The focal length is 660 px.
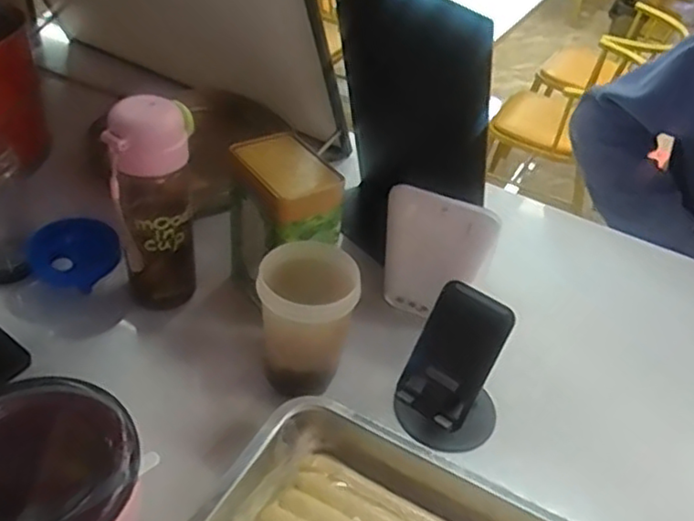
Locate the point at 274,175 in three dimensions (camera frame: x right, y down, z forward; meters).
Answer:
(-0.069, -0.082, 0.631)

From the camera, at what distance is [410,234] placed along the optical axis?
66.7cm

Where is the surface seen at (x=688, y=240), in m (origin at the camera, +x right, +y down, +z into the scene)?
(0.479, -0.027, 0.924)

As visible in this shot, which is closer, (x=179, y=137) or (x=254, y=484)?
(x=254, y=484)

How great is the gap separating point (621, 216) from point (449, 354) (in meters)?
0.53

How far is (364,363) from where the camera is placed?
650 millimetres

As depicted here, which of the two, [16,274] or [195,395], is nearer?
[195,395]

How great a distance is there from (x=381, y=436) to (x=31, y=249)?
1.367ft

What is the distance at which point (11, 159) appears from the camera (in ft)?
2.05

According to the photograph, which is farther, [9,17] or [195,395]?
[9,17]

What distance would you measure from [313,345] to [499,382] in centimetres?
22.0

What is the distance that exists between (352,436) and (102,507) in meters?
0.21

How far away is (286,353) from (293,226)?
117 mm

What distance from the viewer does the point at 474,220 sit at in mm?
634

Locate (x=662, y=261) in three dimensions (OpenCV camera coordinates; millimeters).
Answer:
(430, 2, 900)

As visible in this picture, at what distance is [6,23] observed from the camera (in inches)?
29.43

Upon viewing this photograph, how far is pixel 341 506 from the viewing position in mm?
521

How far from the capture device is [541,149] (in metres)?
2.81

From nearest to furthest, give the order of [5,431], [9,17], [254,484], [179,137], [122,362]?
1. [5,431]
2. [254,484]
3. [179,137]
4. [122,362]
5. [9,17]

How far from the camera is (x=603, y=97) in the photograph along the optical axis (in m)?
0.97

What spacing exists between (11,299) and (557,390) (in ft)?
1.90

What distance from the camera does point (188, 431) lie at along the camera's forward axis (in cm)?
58.4

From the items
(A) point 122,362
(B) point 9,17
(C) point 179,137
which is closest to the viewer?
(C) point 179,137
